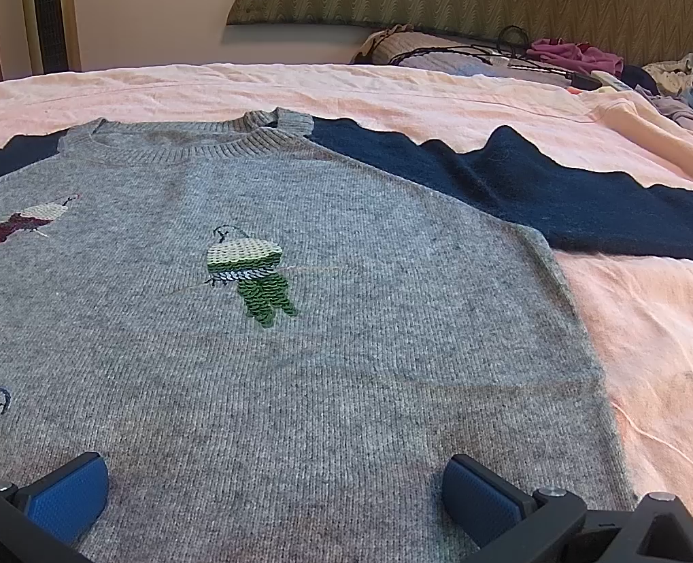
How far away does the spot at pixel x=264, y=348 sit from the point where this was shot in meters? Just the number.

0.169

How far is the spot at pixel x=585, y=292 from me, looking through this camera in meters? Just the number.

0.214

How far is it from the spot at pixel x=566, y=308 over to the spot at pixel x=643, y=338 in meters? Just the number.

0.042

